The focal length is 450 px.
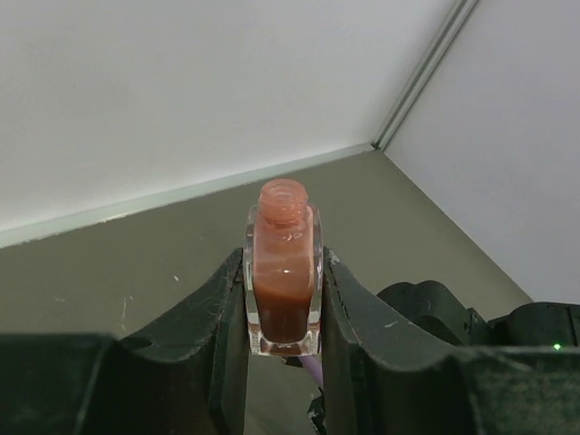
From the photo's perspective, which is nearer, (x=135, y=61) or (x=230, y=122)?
(x=135, y=61)

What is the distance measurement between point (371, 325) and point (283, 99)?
2.114 feet

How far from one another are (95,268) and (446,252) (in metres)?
0.581

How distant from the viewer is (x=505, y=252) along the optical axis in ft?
2.776

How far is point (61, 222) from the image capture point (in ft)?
1.880

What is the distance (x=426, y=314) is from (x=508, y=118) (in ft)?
1.993

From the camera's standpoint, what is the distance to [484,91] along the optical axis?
0.801 metres

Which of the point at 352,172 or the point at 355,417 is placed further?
the point at 352,172

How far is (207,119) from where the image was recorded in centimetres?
62.4

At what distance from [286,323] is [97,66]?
445 millimetres

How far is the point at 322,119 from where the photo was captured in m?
0.803

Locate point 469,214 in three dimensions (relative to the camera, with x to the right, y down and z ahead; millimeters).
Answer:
(354, -7, 883)

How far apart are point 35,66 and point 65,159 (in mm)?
129

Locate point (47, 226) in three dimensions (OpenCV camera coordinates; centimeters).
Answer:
(-31.0, 1.2, 56.2)

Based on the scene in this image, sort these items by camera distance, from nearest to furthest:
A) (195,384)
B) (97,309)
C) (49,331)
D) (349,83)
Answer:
1. (195,384)
2. (49,331)
3. (97,309)
4. (349,83)

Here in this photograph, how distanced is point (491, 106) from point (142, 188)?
2.032ft

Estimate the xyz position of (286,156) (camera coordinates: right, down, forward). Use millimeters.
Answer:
(-8, -112, 817)

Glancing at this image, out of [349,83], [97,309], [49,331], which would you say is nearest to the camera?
[49,331]

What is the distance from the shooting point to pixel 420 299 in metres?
0.319

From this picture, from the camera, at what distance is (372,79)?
805mm

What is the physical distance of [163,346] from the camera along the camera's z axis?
7.3cm

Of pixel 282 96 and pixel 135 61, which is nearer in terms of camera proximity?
pixel 135 61

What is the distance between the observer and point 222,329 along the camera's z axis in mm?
85
